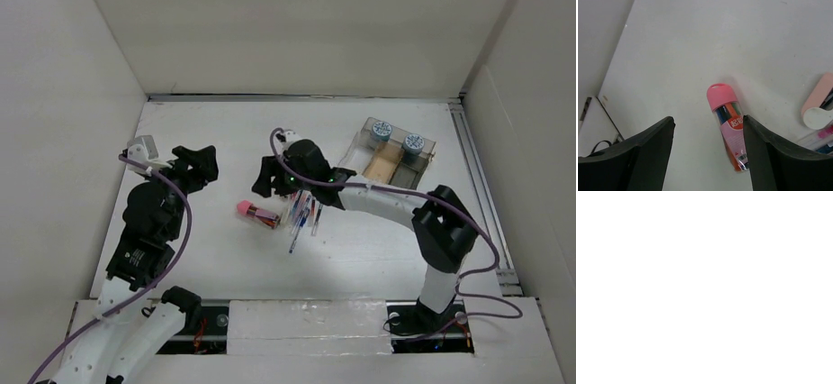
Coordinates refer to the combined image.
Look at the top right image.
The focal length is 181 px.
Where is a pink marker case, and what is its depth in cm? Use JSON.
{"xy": [728, 133], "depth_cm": 24.7}
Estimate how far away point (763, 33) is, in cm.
27.4
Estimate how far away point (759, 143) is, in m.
0.098
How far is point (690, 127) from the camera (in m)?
0.346
